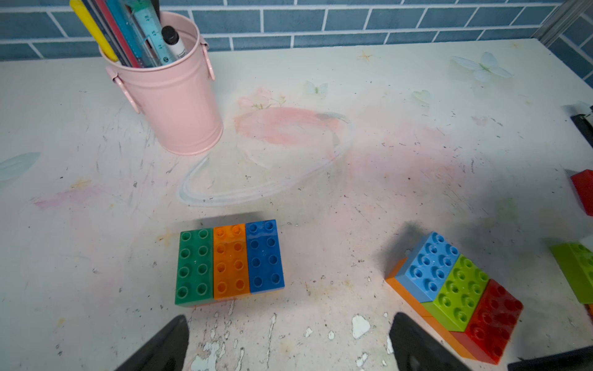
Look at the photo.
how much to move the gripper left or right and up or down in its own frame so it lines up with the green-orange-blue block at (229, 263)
left 0.057 m, down 0.053 m
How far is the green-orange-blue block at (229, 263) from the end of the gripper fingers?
0.117 m
